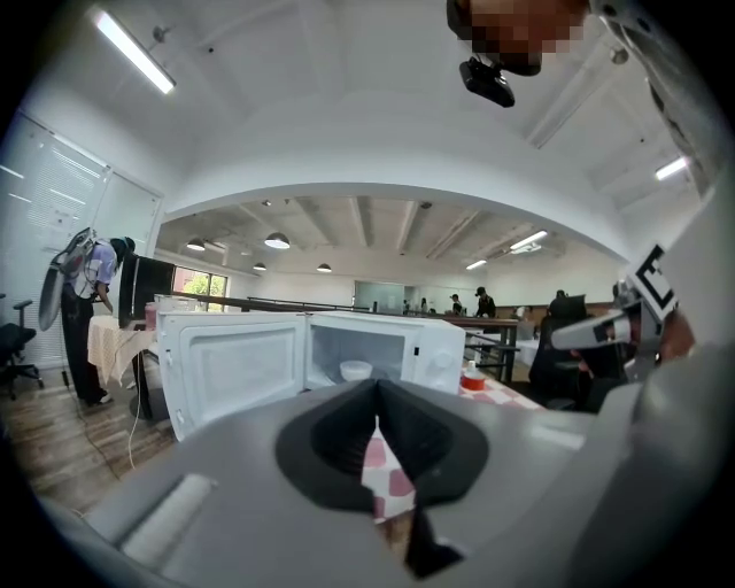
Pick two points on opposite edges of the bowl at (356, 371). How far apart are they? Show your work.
Actual span ≈ 9.2 cm
Edges: (340, 371), (371, 371)
Span in pixels = 371 - 340 = 31 px
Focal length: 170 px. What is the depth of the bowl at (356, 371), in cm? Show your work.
Depth = focal length × actual span / span in pixels = 170 × 9.2 / 31 = 50.5 cm
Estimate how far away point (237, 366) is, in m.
0.29
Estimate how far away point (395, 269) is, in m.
5.47
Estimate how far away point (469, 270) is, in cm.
543.8
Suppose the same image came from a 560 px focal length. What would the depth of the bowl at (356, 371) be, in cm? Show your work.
Depth = focal length × actual span / span in pixels = 560 × 9.2 / 31 = 166.2 cm
